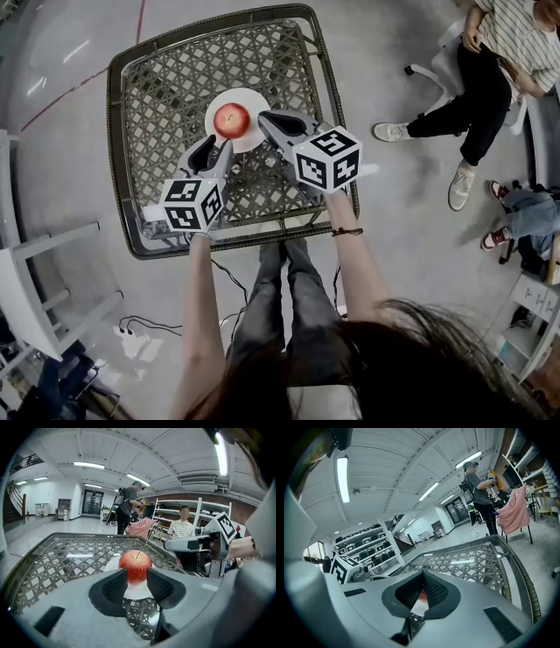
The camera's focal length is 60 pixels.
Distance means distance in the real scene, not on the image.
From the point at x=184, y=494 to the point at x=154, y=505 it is 1.82 m.
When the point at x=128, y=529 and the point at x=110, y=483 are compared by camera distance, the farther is the point at x=110, y=483.
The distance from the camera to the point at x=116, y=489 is 4.25 m.
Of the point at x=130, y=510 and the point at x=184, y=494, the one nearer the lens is the point at x=130, y=510.
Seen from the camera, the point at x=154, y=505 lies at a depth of 3.78 m.
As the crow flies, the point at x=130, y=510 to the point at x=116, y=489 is 4.54 m.
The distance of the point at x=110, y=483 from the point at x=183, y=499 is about 4.89 m.
